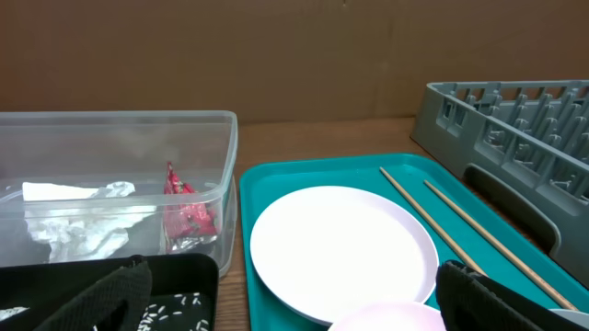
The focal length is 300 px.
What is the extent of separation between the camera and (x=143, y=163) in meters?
0.391

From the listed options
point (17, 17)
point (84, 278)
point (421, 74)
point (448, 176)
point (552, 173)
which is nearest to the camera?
point (84, 278)

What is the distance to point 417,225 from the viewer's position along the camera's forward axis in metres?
0.325

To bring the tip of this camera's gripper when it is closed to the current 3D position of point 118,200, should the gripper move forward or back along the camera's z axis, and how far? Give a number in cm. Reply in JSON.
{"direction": "forward", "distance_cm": 13.3}

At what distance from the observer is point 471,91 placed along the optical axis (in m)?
0.559

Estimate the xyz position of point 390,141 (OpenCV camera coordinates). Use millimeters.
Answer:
(178, -48, 560)

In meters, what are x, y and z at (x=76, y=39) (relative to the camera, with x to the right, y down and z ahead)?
(-0.357, -0.209, 0.482)

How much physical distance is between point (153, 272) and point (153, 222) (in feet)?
0.158

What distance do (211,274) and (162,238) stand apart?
1.99 inches

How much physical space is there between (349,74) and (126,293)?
572 mm

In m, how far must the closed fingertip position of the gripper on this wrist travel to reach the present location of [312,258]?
0.217

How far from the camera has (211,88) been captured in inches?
22.00

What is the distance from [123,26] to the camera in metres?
0.484

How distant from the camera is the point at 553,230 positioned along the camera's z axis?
0.322 m

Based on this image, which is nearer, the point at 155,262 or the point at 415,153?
the point at 155,262

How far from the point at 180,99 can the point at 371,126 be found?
14.83 inches

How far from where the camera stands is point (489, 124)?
1.331 feet

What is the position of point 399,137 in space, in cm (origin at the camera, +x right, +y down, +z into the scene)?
(20.0, -5.6, 57.3)

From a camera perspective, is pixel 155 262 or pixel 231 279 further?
pixel 231 279

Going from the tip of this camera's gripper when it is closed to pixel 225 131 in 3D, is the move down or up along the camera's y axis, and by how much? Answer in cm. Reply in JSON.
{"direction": "up", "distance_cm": 7.7}

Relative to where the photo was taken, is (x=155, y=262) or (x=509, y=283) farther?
(x=509, y=283)

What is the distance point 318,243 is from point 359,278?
0.187 feet

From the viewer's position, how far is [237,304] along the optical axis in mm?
263

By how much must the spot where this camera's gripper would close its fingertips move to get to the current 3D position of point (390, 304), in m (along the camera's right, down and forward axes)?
(0.070, 0.066, 0.120)

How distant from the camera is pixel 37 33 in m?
0.470

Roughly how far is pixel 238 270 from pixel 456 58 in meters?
0.599

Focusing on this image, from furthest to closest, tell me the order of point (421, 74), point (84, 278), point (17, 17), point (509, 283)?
point (421, 74) > point (17, 17) > point (509, 283) > point (84, 278)
